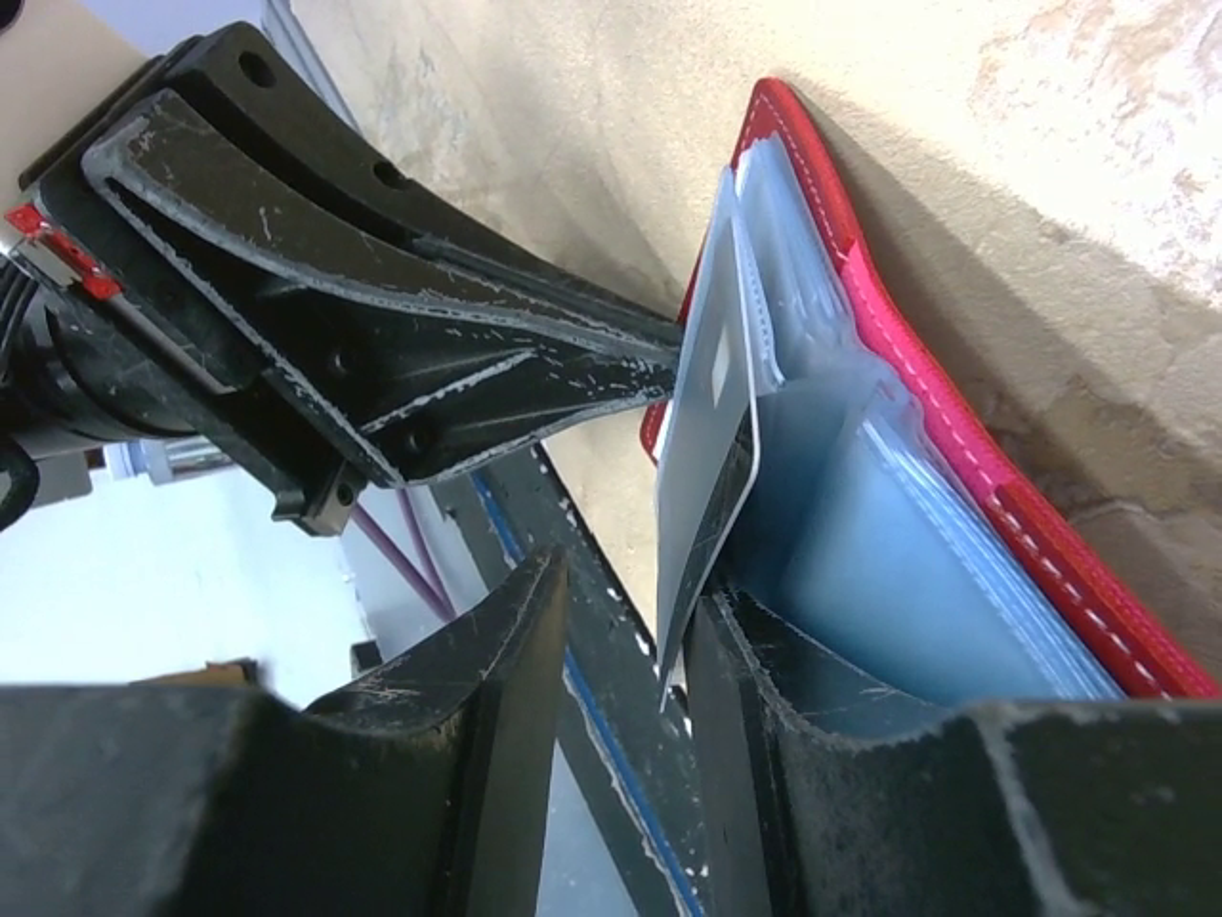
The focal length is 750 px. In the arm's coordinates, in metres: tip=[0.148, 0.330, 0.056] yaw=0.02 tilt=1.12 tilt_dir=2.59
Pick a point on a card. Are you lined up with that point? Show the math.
Card: at (711, 449)
Where the gripper would land if lowered straight down: (786, 515)
Gap right in the image ~ 0.013 m, ignoring height (the point only appears left of the landing spot because of the viewpoint)
Gap up in the image ~ 0.025 m
Image right, in the arm's axes = (cos(yaw), sin(yaw)) = (cos(0.02), sin(0.02)) = (1.000, 0.020)
Image up, in the arm's axes = (-sin(yaw), cos(yaw)) = (-0.020, 1.000)
Move = gap right * image right + gap up * image up = 0.013 * (1.000, 0.020) + 0.025 * (-0.020, 1.000) = (0.012, 0.025) m
New position = tip + move = (0.148, 0.330) + (0.012, 0.025) = (0.160, 0.355) m
Distance to move = sqrt(0.012**2 + 0.025**2) = 0.028 m
Lined up (within 0.02 m)? 0.028 >= 0.02, so no
